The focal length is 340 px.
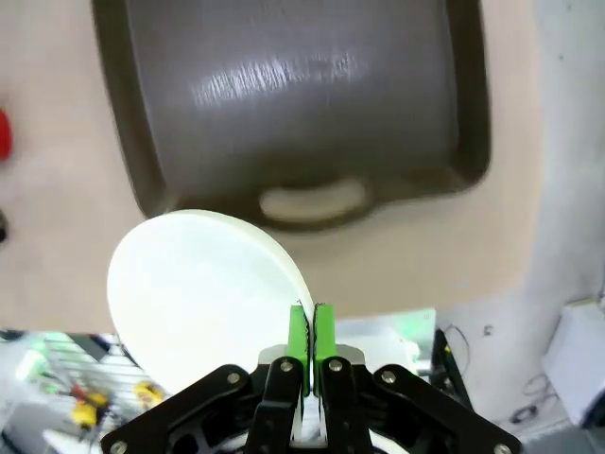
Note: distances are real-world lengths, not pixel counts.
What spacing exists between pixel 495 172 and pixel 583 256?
159.9cm

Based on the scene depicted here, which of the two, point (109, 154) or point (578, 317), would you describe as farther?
point (578, 317)

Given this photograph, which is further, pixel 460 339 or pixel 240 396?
pixel 460 339

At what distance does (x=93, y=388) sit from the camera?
0.668 meters

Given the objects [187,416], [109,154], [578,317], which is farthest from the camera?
[578,317]

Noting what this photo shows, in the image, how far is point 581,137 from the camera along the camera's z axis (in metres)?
1.051

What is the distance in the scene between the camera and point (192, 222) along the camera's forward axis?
141 mm

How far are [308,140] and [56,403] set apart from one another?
98.4 centimetres

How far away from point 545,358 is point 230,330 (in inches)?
84.89

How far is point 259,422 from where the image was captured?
0.256ft

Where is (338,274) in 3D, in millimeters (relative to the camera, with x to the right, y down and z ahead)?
(34, 39, 322)

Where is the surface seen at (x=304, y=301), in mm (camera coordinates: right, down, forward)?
(1, 28, 140)

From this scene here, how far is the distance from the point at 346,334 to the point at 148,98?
17.17 inches

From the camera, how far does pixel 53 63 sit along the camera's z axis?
23.1 cm

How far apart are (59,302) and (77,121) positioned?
0.241m

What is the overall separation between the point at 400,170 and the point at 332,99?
0.265ft

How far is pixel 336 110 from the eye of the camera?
25.3 cm

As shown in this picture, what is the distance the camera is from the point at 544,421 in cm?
195.3

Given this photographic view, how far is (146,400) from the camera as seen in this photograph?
0.648 m

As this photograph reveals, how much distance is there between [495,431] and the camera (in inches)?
2.75

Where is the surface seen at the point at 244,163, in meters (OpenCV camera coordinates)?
(-0.048, -0.058, 0.275)

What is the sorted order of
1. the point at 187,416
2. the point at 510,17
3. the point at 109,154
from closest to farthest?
the point at 187,416 → the point at 510,17 → the point at 109,154

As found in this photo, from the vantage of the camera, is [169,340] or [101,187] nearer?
[169,340]
